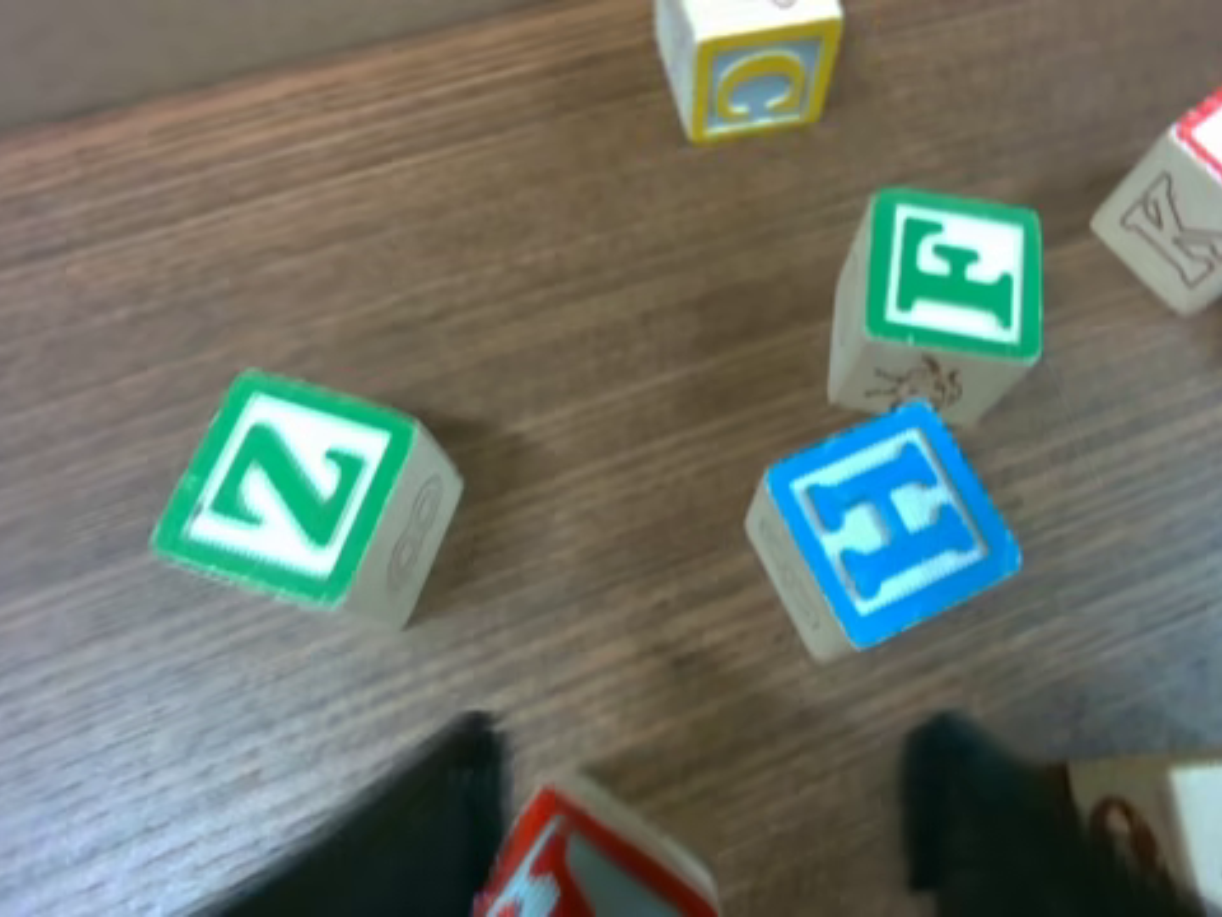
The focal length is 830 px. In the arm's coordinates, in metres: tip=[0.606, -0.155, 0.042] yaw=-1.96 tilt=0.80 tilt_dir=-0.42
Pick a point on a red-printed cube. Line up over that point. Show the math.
Red-printed cube: at (591, 874)
Where the gripper would land: (701, 754)
Offset right in the image ≈ -0.015 m
Offset up in the image ≈ -0.015 m
Image right, in the arm's axes = (cos(yaw), sin(yaw)) = (cos(-1.96), sin(-1.96)) = (-0.379, -0.925)
Image up, in the arm's axes = (-sin(yaw), cos(yaw)) = (0.925, -0.379)
Move = offset right * image right + offset up * image up = -0.015 * (-0.379, -0.925) + (-0.015) * (0.925, -0.379) = (-0.008, 0.020) m
Goal = tip + move = (0.606, -0.155) + (-0.008, 0.020) = (0.598, -0.135) m
Length of the move = sqrt((-0.008)^2 + 0.020^2) = 0.022 m
Lined up before the move (within 0.02 m)? 0.022 >= 0.02, so no
